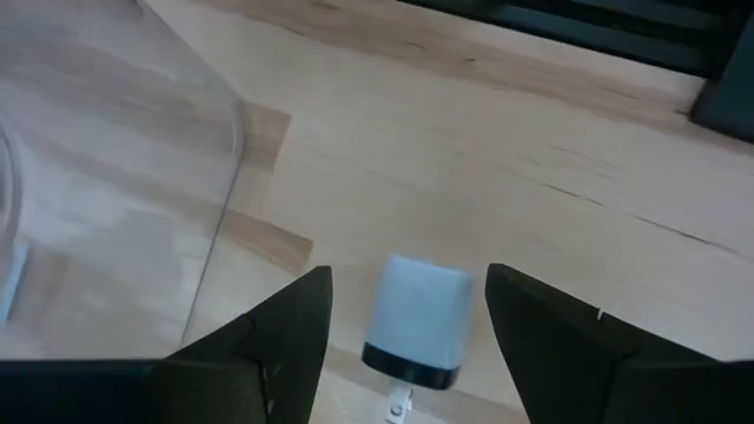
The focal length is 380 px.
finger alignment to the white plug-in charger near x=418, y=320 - right by 1 millimetre and down by 12 millimetres
